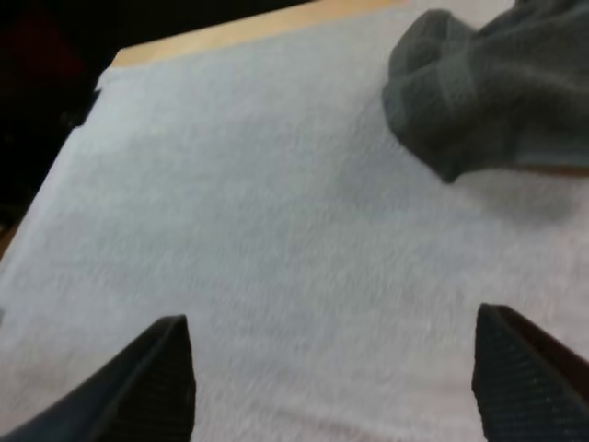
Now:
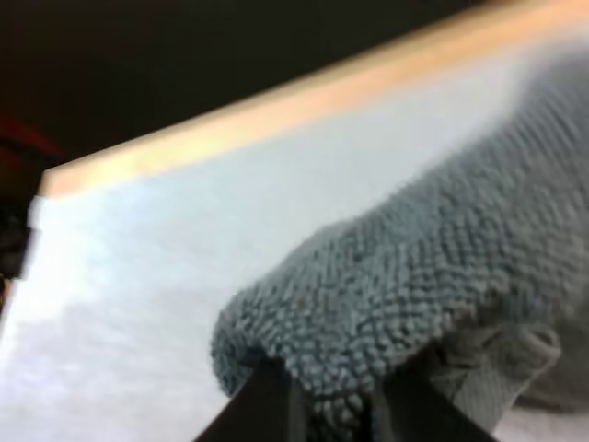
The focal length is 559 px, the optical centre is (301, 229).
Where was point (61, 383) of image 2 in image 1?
[130, 192]
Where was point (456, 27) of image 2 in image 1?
out of view
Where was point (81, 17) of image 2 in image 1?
out of view
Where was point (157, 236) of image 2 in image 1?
[230, 89]
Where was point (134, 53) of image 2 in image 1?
out of view
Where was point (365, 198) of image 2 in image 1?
hidden
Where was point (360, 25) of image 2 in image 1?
out of view
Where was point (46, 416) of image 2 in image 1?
[114, 215]
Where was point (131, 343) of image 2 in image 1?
[201, 160]
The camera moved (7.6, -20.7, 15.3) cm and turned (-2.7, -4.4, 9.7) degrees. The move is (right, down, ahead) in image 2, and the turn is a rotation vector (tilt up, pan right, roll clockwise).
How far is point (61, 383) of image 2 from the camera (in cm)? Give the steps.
In image 1: (130, 192)
Lens distortion: small
With the camera's turn undone = (130, 192) rotated by (2.7, 4.4, -9.7) degrees = (169, 192)
Disparity in y = 192 - 383 = -191 px
Pixels from centre = 192 - 229 = -37 px
Depth = (focal length * move down - pixels from centre * move ahead) / disparity = (559 * (-20.7) - (-37) * 15.3) / (-191) = (-11571.3 - (-566.1)) / (-191) = -11005.2 / (-191) = 57.6 cm
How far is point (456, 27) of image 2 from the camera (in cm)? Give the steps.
In image 1: out of view, so can't triangulate
Depth ≈ 41.4 cm
